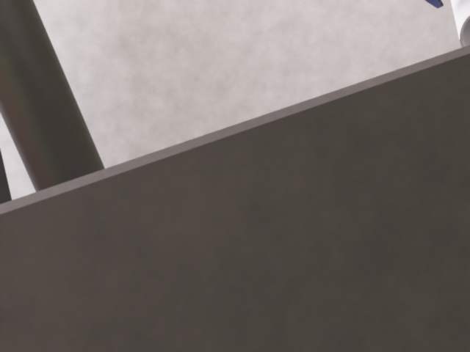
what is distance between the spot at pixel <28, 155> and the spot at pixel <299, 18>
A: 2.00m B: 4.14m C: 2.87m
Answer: C
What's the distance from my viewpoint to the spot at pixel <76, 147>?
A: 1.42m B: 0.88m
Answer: A
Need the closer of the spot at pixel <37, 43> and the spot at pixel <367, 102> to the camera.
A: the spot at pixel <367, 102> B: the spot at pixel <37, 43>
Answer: A
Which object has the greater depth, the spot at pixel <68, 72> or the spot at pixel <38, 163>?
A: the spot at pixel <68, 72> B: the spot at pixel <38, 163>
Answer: A
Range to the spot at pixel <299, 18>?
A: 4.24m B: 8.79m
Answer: A
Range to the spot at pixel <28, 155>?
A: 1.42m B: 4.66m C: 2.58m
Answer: A
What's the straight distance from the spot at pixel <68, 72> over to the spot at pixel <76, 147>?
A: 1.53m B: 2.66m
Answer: B
